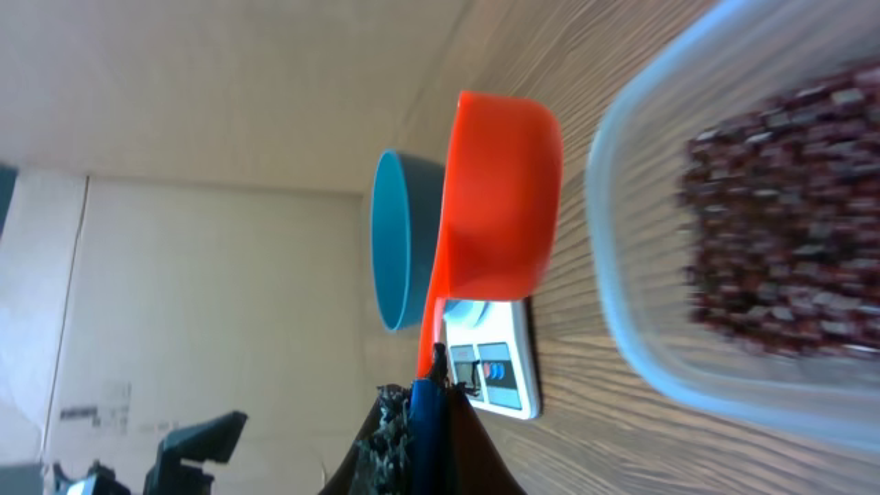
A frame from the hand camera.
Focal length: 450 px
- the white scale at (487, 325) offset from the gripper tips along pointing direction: 26.2 cm.
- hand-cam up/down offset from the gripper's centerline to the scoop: Up by 3.8 cm.
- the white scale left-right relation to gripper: Right.
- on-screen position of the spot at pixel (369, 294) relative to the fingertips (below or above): Above.
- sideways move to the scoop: Right by 1.6 cm.
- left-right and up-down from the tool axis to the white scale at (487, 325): Right by 4.3 cm / down by 15.9 cm.
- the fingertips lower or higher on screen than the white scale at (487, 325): Lower.
